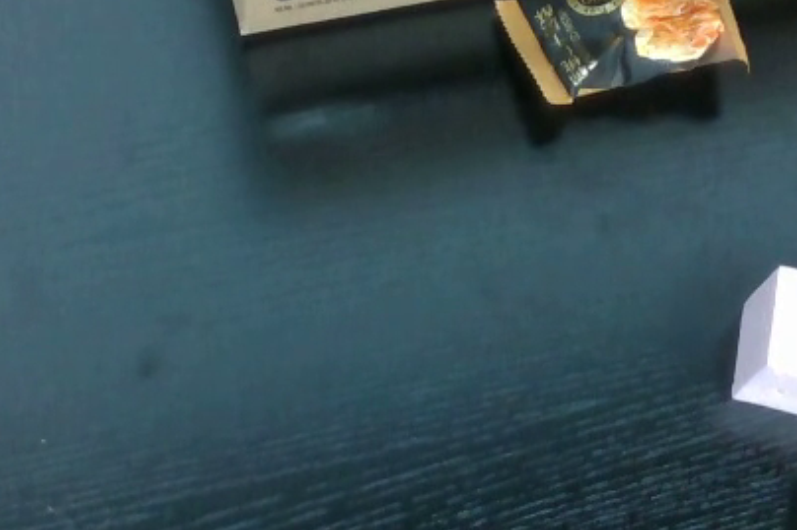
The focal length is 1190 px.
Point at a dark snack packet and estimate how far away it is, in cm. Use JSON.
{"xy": [624, 32], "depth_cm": 44.6}
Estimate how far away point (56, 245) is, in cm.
40.9
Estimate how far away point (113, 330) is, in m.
0.397
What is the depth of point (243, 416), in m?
0.388
